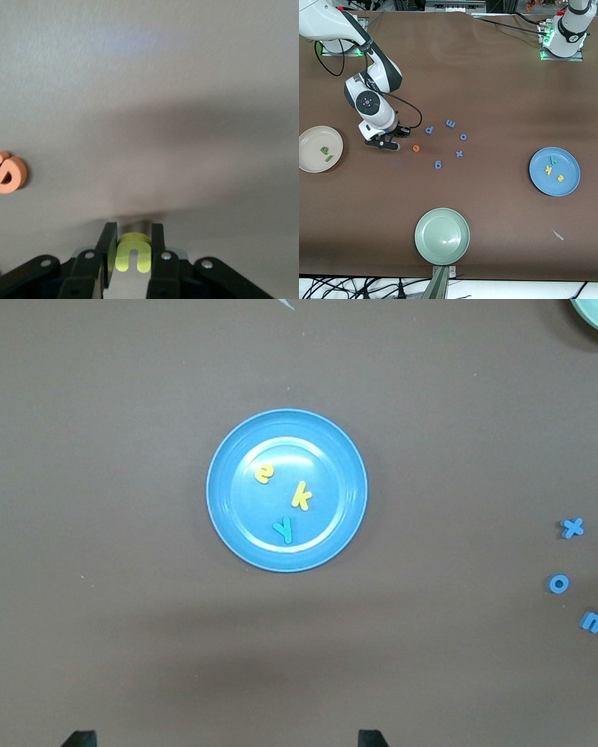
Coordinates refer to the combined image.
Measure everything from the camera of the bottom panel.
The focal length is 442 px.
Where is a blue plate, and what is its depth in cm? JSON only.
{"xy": [335, 454], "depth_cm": 54.4}
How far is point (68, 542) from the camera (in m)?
0.575
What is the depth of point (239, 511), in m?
0.559
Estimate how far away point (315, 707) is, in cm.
60.9
